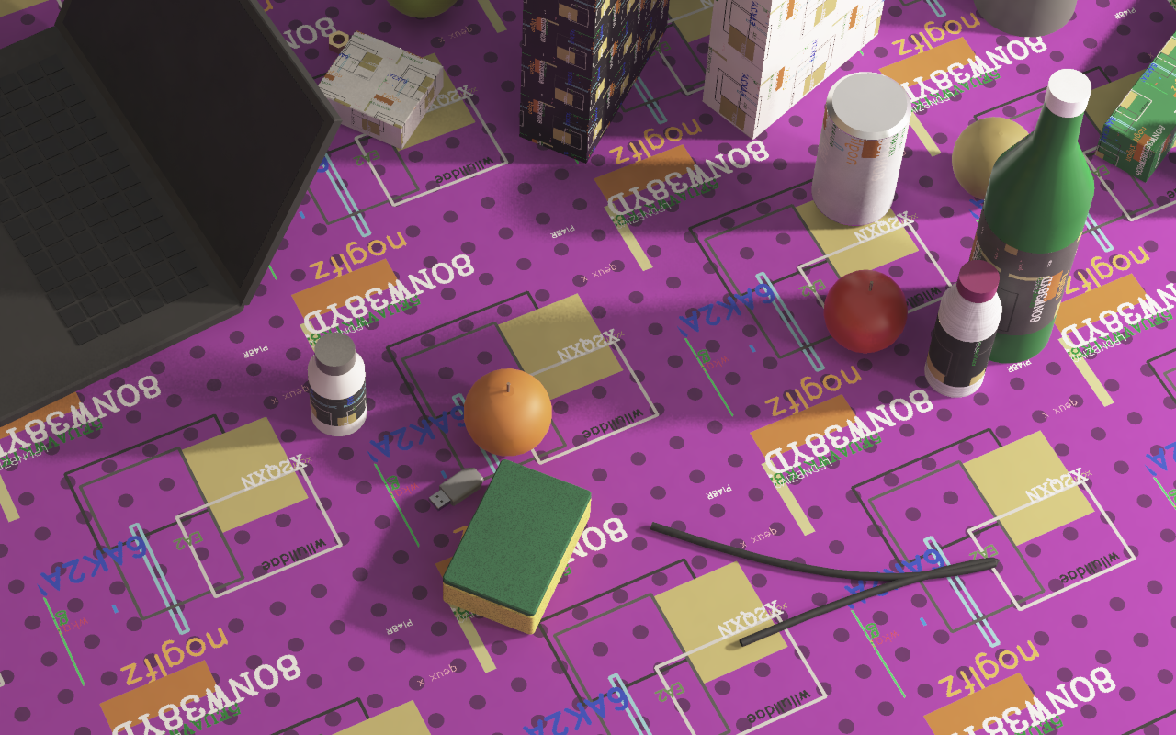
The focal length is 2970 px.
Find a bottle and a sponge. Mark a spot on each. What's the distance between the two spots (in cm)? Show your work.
Bottle: pixel (965, 331), depth ≈ 221.5 cm
Sponge: pixel (516, 547), depth ≈ 216.6 cm
Offset across the image ≈ 36.9 cm
Depth offset = 221.5 - 216.6 = 4.9 cm
Straight-line distance = √(offset across the image² + depth offset²) = √(36.9² + 4.9²) = 37.2 cm
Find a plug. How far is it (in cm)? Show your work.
Pixel: (457, 488)
Edges: (433, 504), (478, 474)
Apparent size = √((478 - 433)² + (504 - 474)²) = 54 px
True size ≈ 4.2 cm
Distance = focal length × true size / apparent size = 2970 × 4.2 / 54 = 231.0 cm
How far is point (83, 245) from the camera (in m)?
2.322
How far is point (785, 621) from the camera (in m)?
2.174
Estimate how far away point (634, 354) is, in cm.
230.2
